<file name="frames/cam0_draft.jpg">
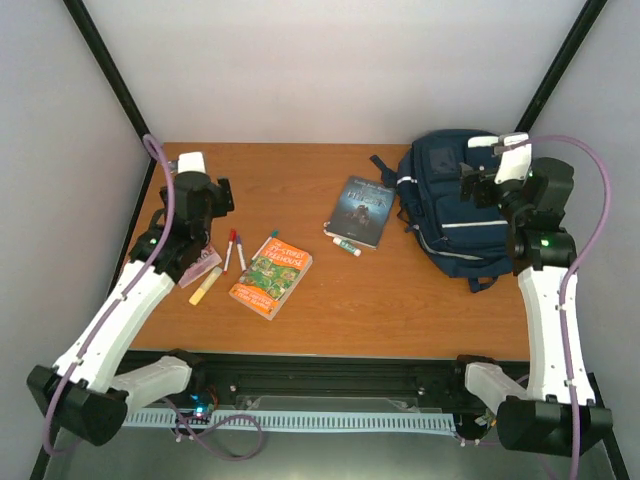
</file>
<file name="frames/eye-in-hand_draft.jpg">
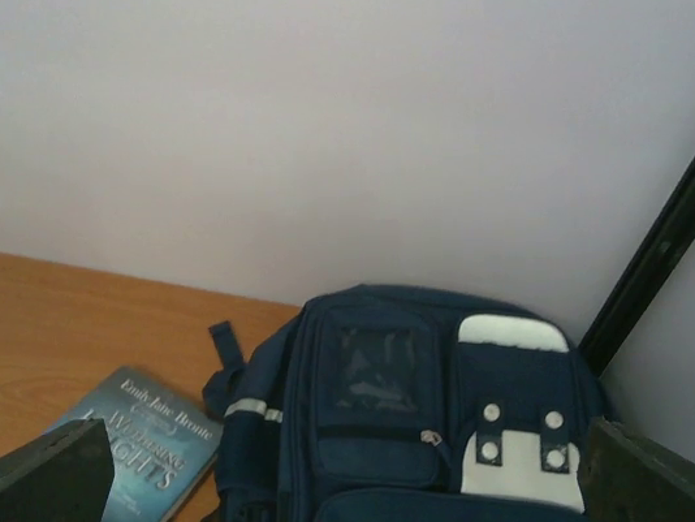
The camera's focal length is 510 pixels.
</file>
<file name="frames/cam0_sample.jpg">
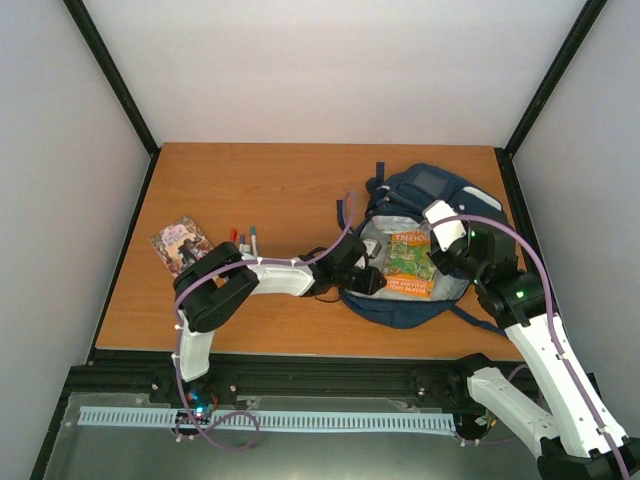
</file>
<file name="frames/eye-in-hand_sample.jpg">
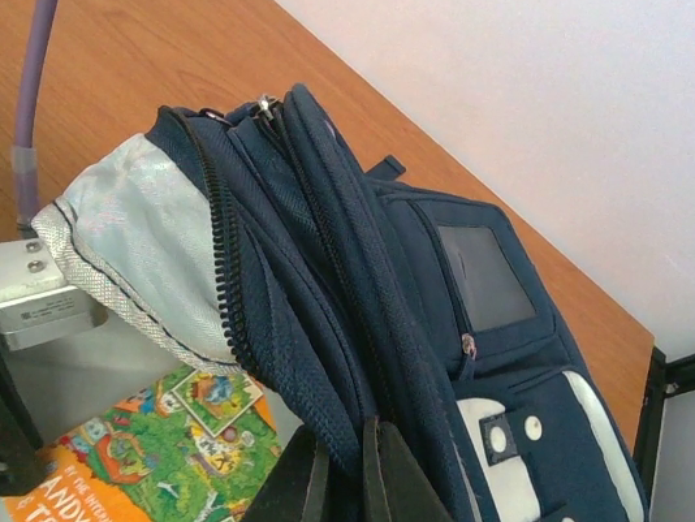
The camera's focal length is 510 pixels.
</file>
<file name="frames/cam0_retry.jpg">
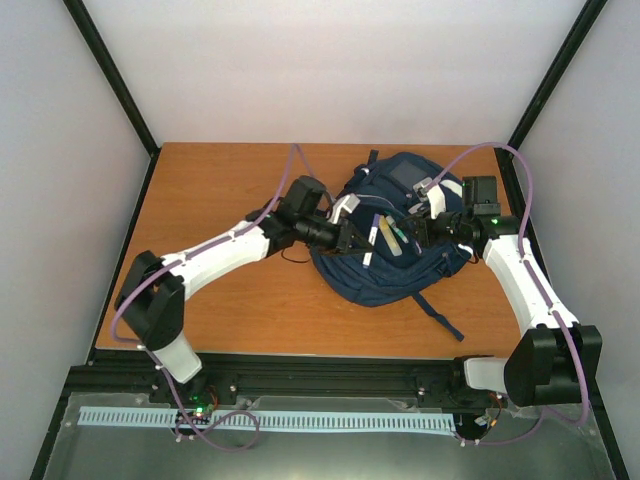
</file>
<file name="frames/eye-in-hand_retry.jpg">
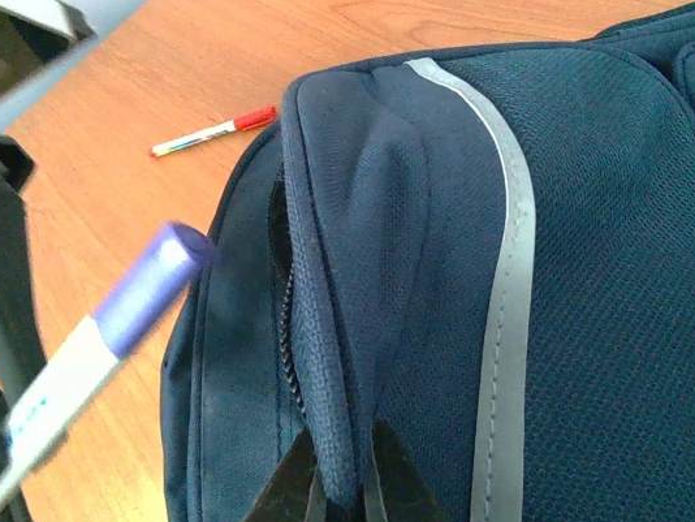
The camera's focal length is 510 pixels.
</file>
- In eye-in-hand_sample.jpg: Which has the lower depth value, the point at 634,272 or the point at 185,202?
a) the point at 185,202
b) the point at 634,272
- a) the point at 185,202
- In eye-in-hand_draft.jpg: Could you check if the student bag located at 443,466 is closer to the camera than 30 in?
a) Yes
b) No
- a) Yes
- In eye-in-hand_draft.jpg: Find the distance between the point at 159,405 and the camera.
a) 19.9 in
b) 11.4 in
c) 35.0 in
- a) 19.9 in
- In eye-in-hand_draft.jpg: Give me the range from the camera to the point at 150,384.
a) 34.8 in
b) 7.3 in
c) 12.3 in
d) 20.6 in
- d) 20.6 in
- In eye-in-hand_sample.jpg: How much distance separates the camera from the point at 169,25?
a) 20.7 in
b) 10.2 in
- a) 20.7 in
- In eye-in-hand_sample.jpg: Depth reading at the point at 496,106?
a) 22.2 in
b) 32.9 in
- a) 22.2 in
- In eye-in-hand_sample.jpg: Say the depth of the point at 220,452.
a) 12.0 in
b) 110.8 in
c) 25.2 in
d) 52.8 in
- a) 12.0 in
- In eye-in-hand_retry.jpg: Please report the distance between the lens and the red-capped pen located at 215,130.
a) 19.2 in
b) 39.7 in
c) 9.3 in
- a) 19.2 in
